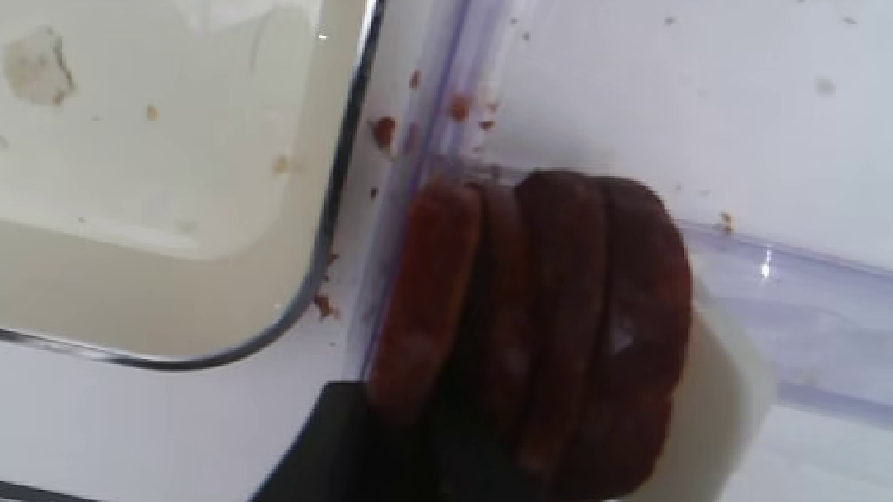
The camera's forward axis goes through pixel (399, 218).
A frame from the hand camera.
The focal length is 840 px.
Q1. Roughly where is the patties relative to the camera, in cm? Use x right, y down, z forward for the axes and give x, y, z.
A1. (0.4, 1.0, 10.8)

